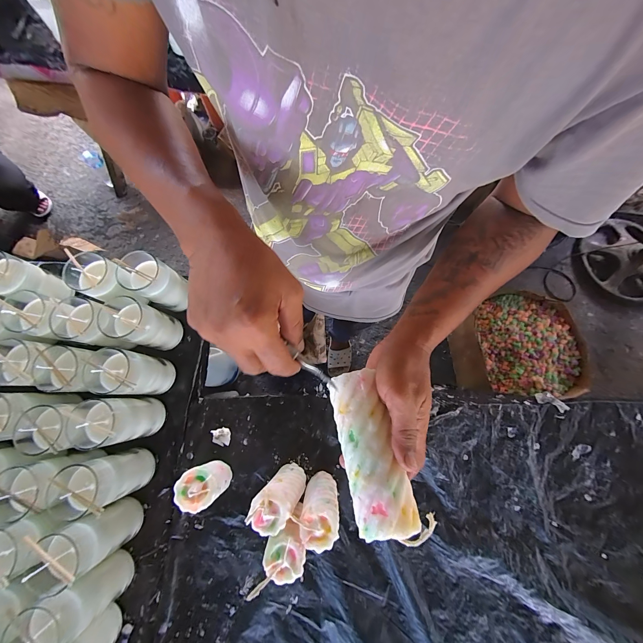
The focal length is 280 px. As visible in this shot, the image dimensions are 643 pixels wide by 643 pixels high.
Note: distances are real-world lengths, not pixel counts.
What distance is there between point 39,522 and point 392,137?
0.60m

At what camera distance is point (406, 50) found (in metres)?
0.15

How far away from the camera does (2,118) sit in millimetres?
1612

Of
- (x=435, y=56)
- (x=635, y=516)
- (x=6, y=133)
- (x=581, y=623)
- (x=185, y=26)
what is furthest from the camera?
(x=6, y=133)

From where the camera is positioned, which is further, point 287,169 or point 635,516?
point 635,516

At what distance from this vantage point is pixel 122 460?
429mm

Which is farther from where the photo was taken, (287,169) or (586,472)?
(586,472)

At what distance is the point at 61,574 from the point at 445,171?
607 millimetres

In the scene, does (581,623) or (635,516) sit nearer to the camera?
(581,623)

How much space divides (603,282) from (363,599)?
1648mm

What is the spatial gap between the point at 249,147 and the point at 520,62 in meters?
0.20

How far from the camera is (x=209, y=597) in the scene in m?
0.45

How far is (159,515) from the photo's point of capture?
0.47 meters

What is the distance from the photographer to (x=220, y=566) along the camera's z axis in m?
0.46

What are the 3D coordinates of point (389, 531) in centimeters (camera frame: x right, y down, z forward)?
(5.3, 16.4, 21.8)

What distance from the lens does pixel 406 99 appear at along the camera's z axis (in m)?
0.18

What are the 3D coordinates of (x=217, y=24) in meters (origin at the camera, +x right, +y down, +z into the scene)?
(-0.067, -0.193, 0.182)

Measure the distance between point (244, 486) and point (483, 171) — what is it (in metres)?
0.55

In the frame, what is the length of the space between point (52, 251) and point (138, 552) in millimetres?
1123

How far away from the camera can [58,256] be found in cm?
104.0

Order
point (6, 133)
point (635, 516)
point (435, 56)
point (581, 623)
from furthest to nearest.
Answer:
point (6, 133)
point (635, 516)
point (581, 623)
point (435, 56)

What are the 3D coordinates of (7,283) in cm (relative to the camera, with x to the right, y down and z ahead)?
(-50.9, -6.2, 45.2)

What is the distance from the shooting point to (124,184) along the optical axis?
4.624 ft
